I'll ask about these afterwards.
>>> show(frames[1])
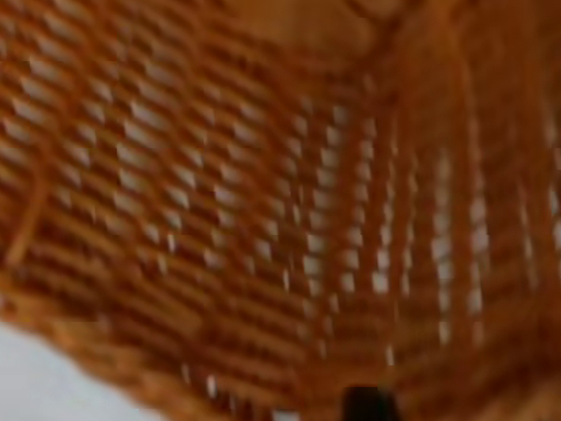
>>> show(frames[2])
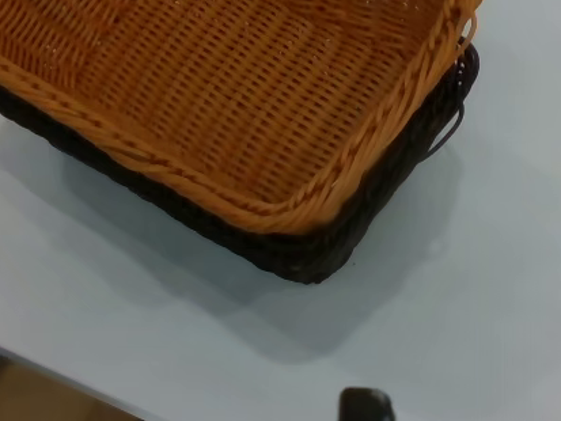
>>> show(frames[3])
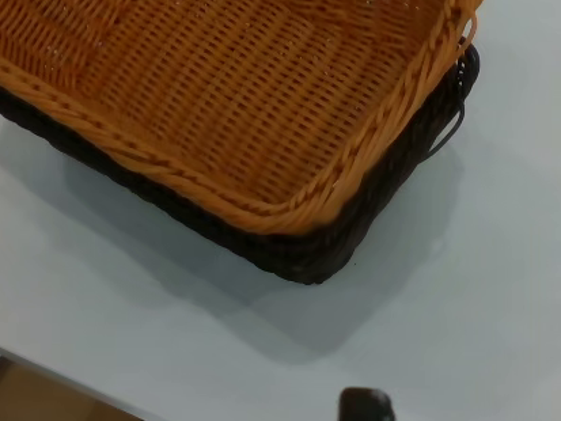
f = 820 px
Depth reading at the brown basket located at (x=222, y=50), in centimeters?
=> 56.2 centimeters
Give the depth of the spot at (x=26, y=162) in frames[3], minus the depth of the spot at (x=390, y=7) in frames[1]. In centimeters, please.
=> 39.7 centimeters
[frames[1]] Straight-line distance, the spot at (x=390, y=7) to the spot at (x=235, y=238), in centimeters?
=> 6.7 centimeters
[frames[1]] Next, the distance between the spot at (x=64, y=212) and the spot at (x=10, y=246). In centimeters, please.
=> 1.4 centimeters
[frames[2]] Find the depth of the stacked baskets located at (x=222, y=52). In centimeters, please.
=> 55.9 centimeters
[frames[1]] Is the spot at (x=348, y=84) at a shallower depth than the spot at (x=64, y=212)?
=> No
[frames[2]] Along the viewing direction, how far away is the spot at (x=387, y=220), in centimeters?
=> 55.2 centimeters
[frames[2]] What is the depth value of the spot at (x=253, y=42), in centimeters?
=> 55.9 centimeters
